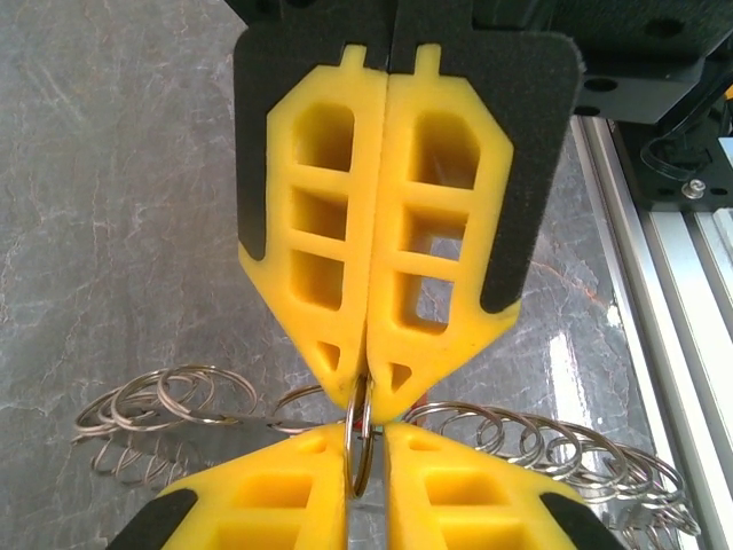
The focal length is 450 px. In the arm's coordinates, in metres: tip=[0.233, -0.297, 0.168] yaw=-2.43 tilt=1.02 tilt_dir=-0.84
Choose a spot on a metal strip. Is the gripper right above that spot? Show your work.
Metal strip: pixel (699, 458)
Where the gripper would land: (366, 442)
Offset right in the picture ≈ 0.167 m
Offset up in the picture ≈ 0.025 m (measured in the arm's xy plane; from this camera angle, the point appears below the landing spot)
Picture right, in the arm's axes = (cos(yaw), sin(yaw)) = (cos(-2.43), sin(-2.43)) = (-0.757, -0.653)
Picture up, in the arm's axes = (-sin(yaw), cos(yaw)) = (0.653, -0.757)
Move = offset right × picture right + offset up × picture up = 0.167 × (-0.757, -0.653) + 0.025 × (0.653, -0.757) = (-0.110, -0.128) m
New position = tip + move = (0.233, -0.297) + (-0.110, -0.128) = (0.123, -0.425) m
Length of the move = √((-0.110)² + (-0.128)²) = 0.169 m
Lined up (within 0.02 m)? 0.169 ≥ 0.02, so no
